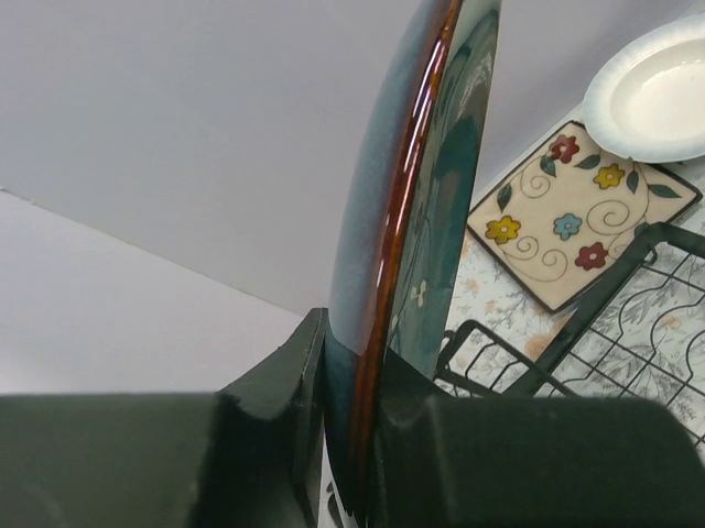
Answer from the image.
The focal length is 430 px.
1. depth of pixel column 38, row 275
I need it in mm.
approximately 423 mm
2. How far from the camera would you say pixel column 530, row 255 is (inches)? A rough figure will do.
approximately 23 in
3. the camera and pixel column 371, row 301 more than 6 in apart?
nope
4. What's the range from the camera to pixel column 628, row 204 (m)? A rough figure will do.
approximately 0.53 m
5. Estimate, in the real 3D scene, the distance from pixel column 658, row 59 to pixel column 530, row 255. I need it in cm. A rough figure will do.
approximately 30 cm
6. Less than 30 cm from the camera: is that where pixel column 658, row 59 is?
nope
